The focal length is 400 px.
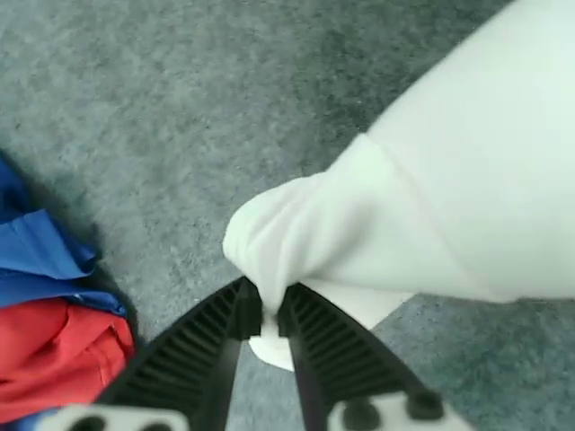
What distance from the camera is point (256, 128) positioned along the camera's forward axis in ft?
0.796

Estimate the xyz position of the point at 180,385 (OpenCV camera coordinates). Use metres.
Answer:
(-0.022, 0.035, 0.084)

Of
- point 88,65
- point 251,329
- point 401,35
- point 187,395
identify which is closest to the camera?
point 187,395

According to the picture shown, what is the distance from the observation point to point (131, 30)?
24.3 cm

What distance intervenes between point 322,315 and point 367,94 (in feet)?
0.524

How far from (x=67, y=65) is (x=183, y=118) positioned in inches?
3.15

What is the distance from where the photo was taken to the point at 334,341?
0.098 metres

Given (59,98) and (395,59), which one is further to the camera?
(59,98)

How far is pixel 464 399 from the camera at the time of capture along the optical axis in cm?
24.6

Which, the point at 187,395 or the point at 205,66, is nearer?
the point at 187,395

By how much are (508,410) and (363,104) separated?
0.654 feet

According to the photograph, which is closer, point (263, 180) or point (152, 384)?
point (152, 384)

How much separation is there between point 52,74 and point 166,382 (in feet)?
0.792

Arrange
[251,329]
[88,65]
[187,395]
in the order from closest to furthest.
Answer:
1. [187,395]
2. [251,329]
3. [88,65]

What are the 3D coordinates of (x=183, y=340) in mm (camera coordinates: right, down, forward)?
(-25, 30, 98)

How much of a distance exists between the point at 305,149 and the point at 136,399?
0.183 meters

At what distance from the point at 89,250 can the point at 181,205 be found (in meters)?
0.062

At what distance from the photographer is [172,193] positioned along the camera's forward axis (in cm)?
25.6

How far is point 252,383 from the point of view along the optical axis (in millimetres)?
271

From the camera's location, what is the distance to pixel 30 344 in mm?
240

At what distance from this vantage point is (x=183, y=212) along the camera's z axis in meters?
0.257

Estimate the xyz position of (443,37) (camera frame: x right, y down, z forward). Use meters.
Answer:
(0.086, -0.098, 0.222)

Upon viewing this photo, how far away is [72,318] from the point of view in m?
0.253
